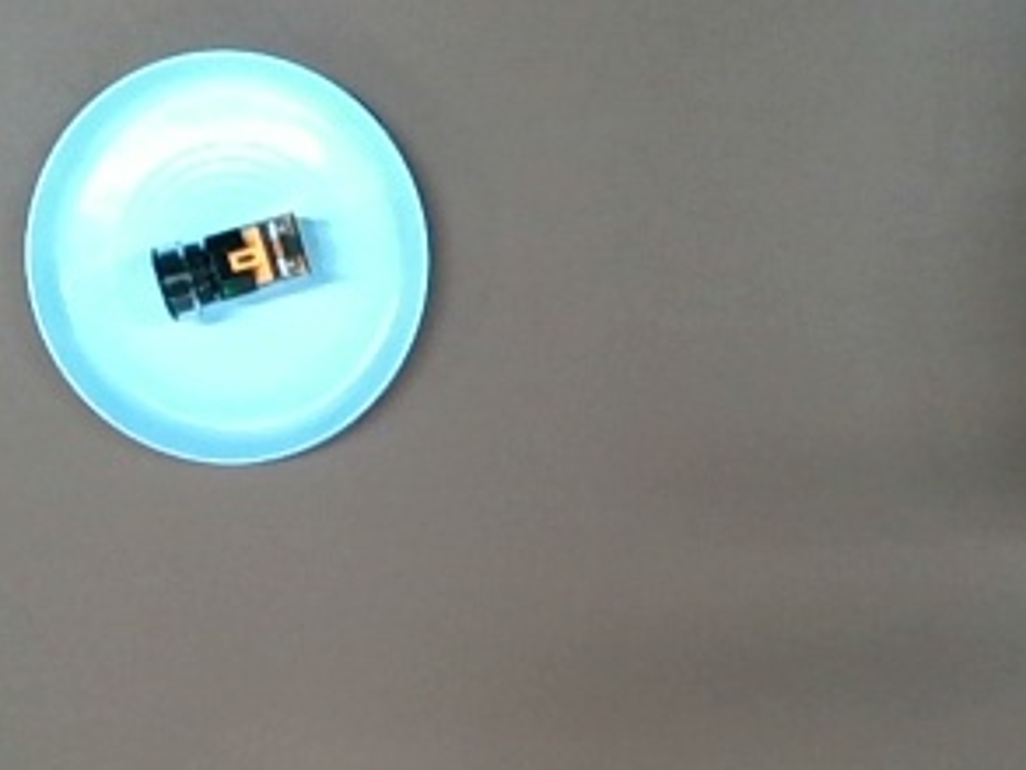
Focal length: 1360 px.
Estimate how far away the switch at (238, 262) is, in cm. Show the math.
Real span ≈ 6.7 cm
Opposite edges: (158, 285), (303, 244)
Apparent span = √((303 − 158)² + (285 − 244)²) = 151 px
Distance from the camera = focal length × real span ÷ apparent span = 1360 × 6.7 ÷ 151 = 60.3 cm
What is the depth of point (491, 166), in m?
0.62
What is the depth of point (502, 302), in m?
0.64
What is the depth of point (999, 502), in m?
0.64
